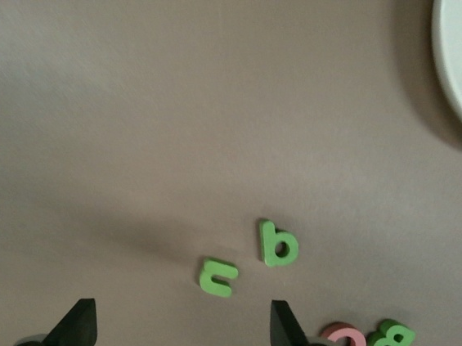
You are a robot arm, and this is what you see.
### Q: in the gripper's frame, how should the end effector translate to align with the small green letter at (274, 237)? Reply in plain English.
2.3 inches right and 1.3 inches up should do it.

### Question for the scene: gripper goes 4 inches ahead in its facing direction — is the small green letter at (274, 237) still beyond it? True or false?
false

